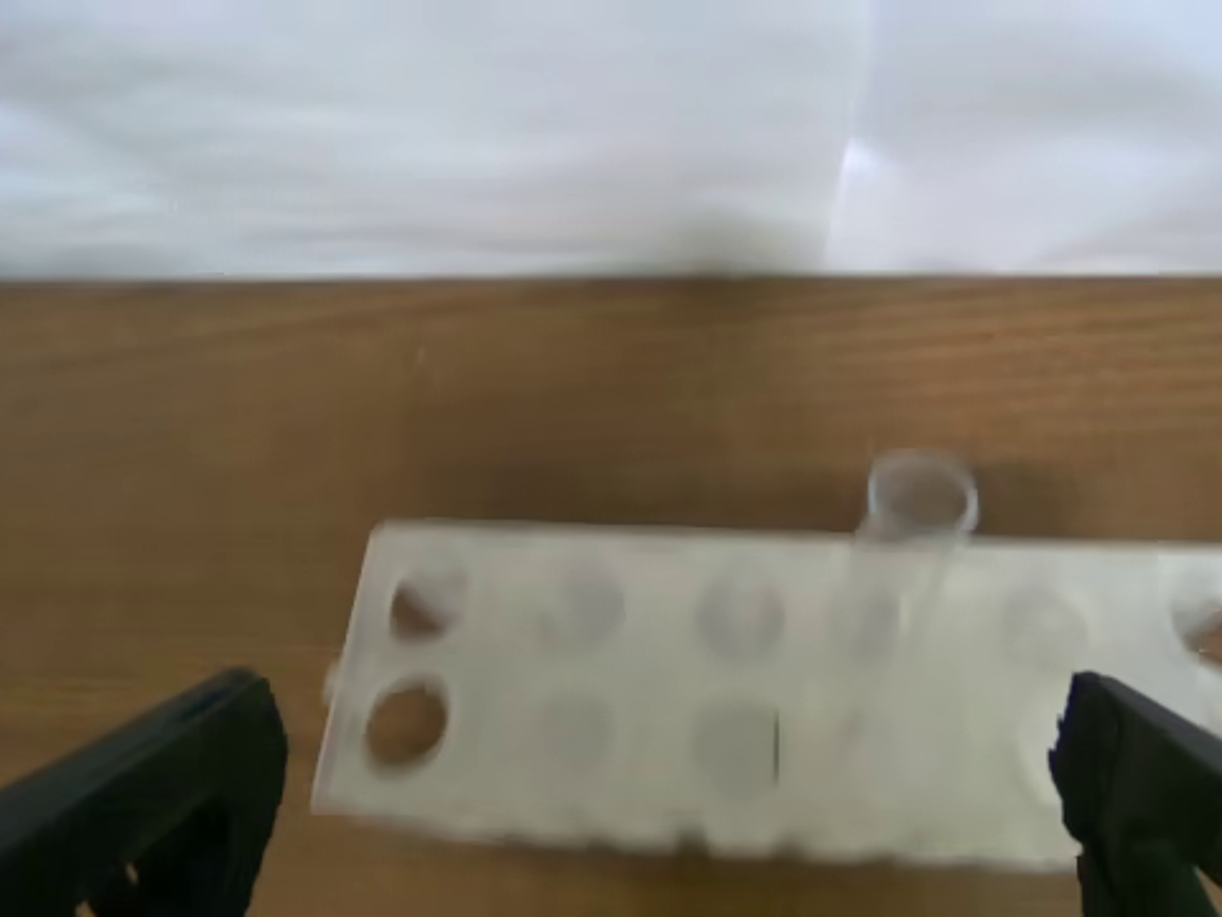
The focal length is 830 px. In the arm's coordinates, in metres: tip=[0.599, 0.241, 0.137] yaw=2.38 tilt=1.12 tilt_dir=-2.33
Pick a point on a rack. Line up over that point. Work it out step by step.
Rack: at (617, 727)
Where the gripper would land: (695, 789)
Gap right in the picture ≈ -0.015 m
Gap up in the picture ≈ 0.010 m
Picture right, in the arm's axes = (cos(yaw), sin(yaw)) = (cos(2.38), sin(2.38)) = (-0.724, 0.690)
Picture up, in the arm's axes = (-sin(yaw), cos(yaw)) = (-0.690, -0.724)
Move = gap right · picture right + gap up · picture up = -0.015 · (-0.724, 0.690) + 0.010 · (-0.690, -0.724) = (0.004, -0.018) m
Goal = tip + move = (0.599, 0.241) + (0.004, -0.018) = (0.603, 0.223) m
Length of the move = √(0.004² + (-0.018)²) = 0.018 m
Lined up before moving (within 0.02 m)? 0.018 < 0.02, so yes
